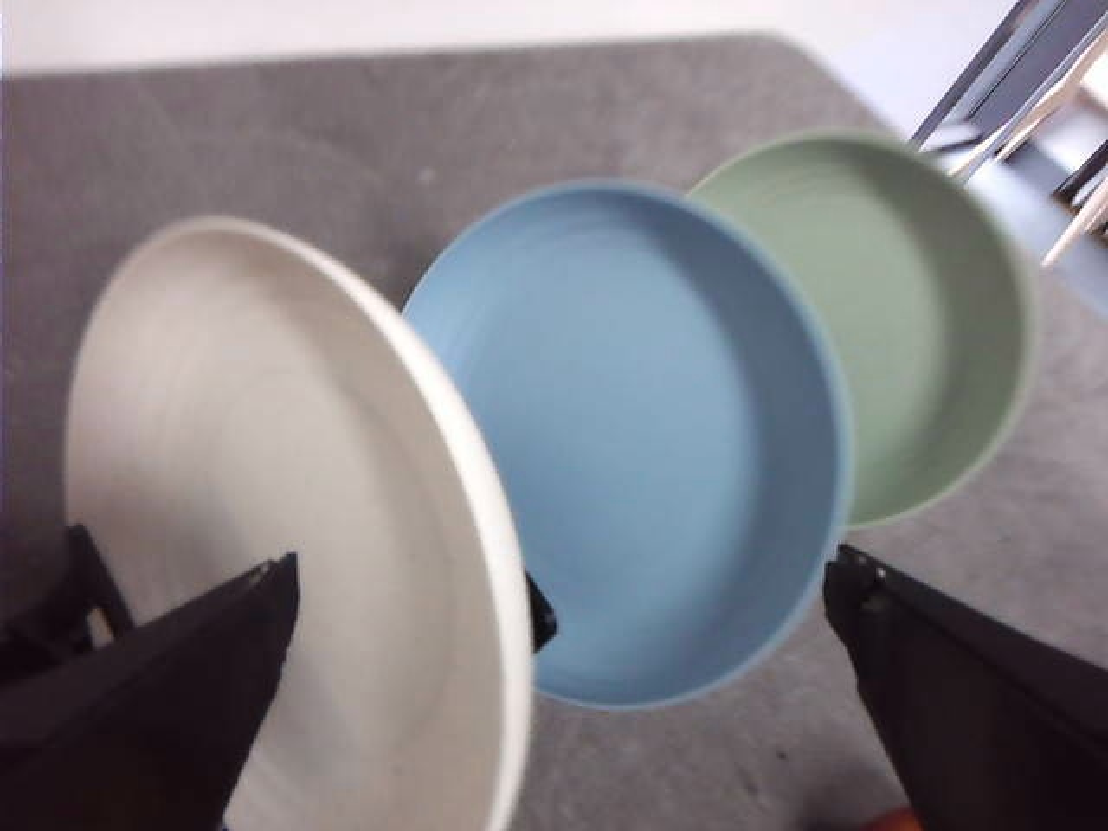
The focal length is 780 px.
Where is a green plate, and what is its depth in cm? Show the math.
Location: (918, 286)
Opposite edges: (811, 136), (974, 468)
Apparent size = √((974 − 811)² + (468 − 136)²) = 370 px
True size ≈ 17.4 cm
Distance = focal length × true size / apparent size = 780 × 17.4 / 370 = 36.7 cm
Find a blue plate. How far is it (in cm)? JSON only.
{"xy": [648, 380], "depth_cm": 31.0}
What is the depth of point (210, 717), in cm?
9.2
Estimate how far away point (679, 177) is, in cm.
62.5
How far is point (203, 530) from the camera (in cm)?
25.7
